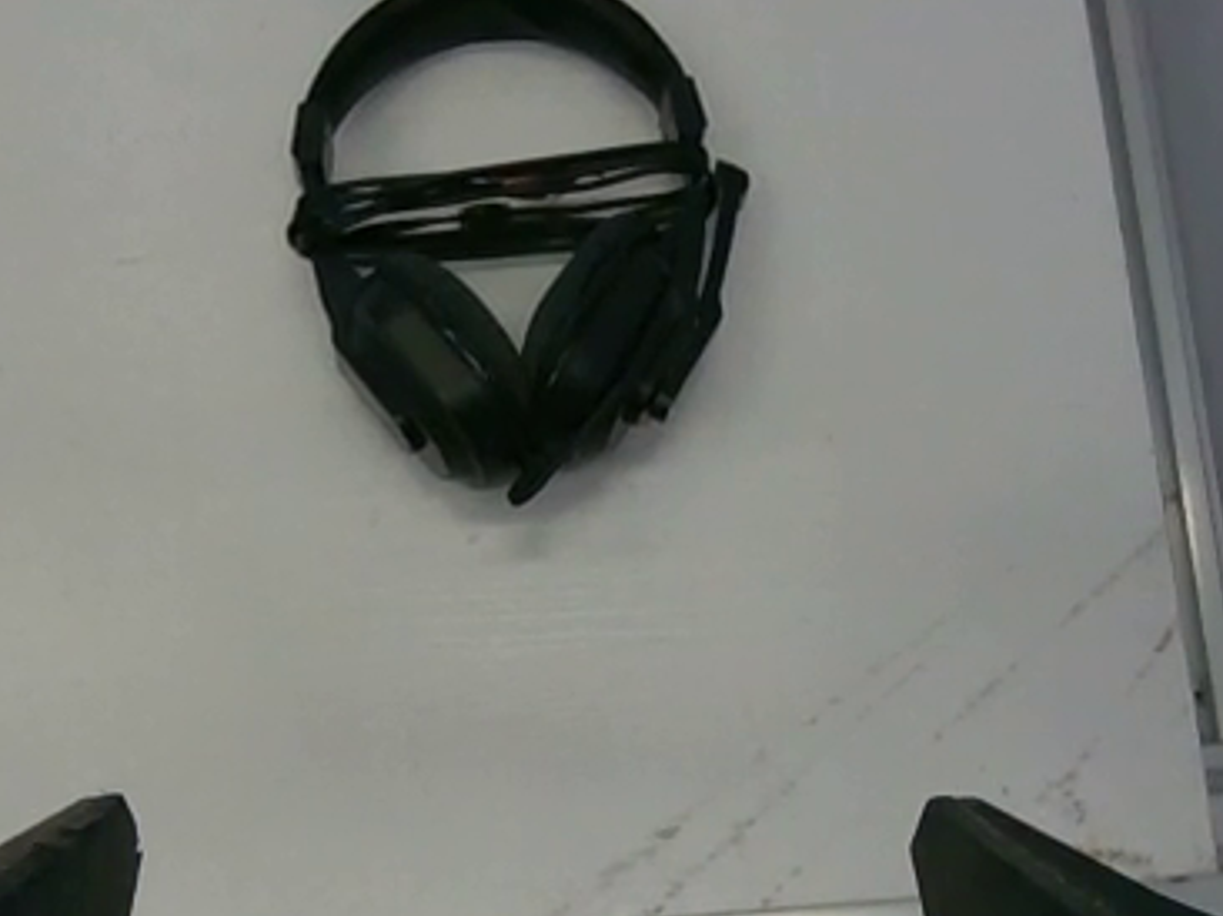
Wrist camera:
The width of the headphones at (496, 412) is 16.3 cm.
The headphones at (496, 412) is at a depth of 44.6 cm.
